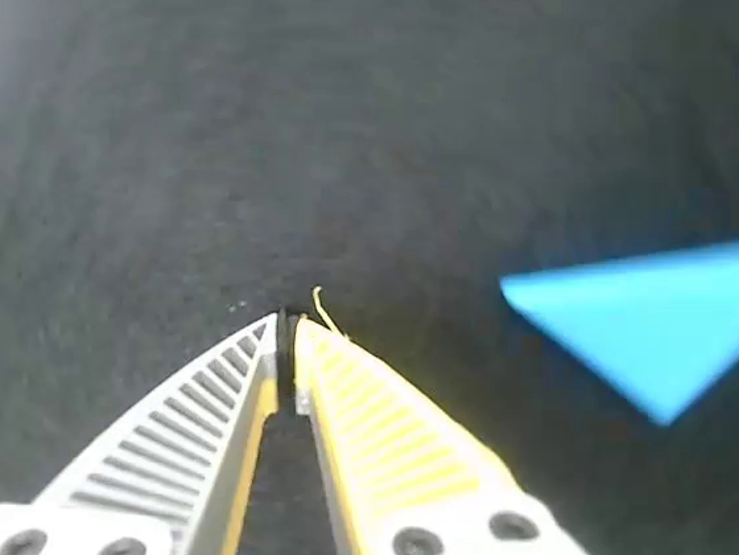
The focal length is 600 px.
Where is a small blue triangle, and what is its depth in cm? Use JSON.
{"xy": [661, 323], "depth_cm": 10.7}
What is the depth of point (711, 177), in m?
0.10
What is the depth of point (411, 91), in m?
0.11
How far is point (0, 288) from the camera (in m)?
0.13
